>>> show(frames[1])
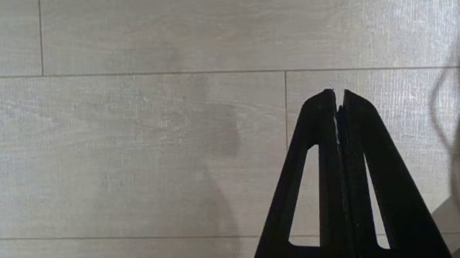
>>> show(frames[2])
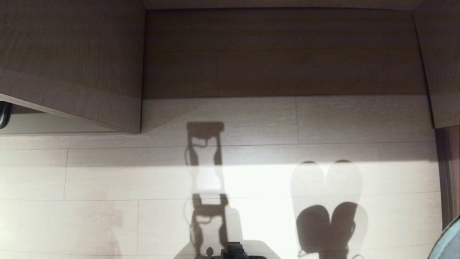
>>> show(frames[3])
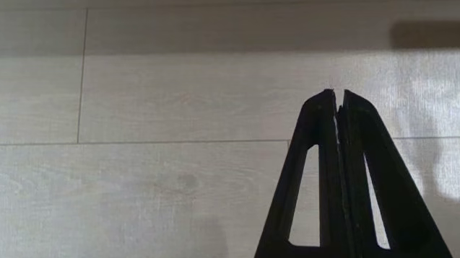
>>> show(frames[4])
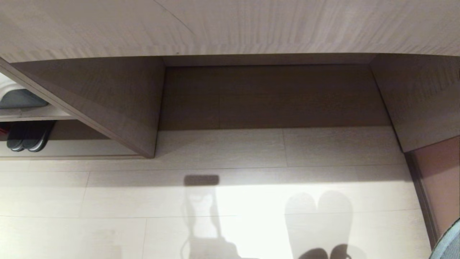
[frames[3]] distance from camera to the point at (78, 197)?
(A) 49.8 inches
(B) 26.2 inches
B

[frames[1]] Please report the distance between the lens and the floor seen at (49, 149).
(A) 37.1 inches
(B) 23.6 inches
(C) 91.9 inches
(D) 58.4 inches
B

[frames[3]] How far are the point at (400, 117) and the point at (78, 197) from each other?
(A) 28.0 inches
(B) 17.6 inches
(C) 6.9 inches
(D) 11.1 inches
B

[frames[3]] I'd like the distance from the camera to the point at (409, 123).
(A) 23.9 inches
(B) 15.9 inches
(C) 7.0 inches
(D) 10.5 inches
A

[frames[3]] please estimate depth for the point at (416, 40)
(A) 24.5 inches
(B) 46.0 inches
A

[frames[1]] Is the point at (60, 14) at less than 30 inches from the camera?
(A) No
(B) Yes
B

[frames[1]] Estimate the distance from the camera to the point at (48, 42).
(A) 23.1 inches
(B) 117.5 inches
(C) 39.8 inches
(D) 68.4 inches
A

